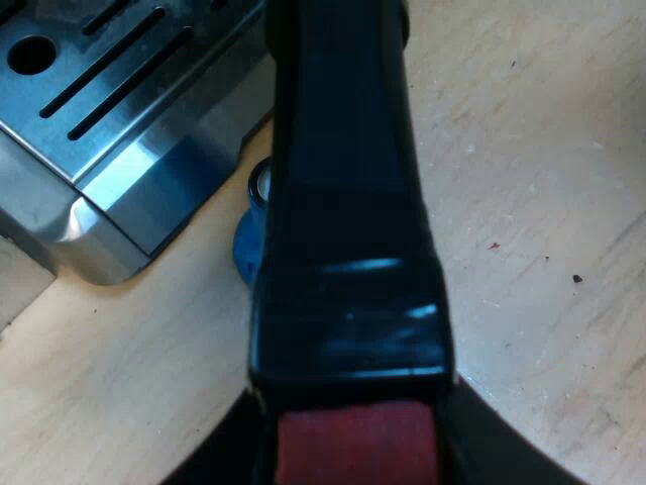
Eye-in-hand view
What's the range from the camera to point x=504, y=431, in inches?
about 2.9 in
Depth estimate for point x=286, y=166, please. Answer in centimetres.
about 8.6 cm
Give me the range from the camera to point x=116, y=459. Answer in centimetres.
about 24.9 cm
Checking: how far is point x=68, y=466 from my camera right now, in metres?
about 0.248 m
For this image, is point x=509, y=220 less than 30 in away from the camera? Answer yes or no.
yes
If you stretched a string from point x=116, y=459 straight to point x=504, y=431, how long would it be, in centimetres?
about 21.4 cm
